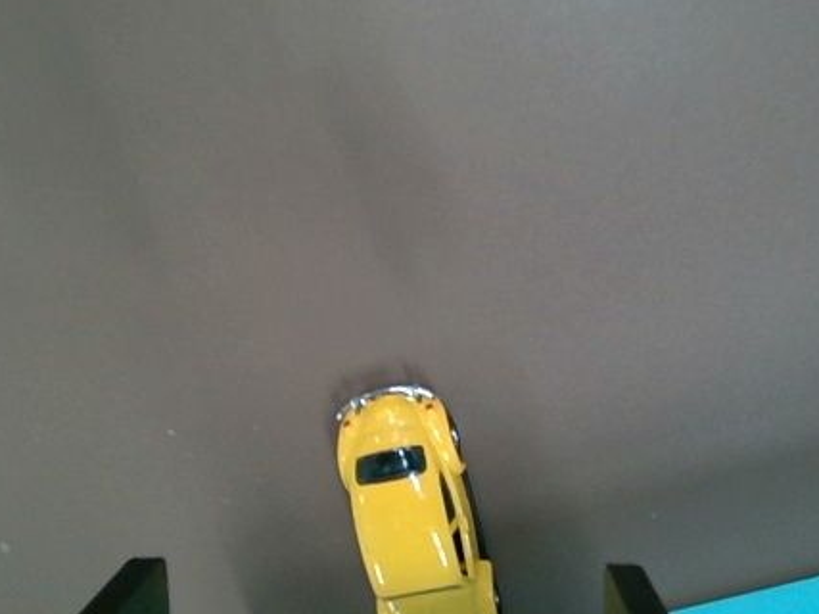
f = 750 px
(1) Fingertips to the yellow beetle car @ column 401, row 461, what's the distance?
Solution: around 102 mm
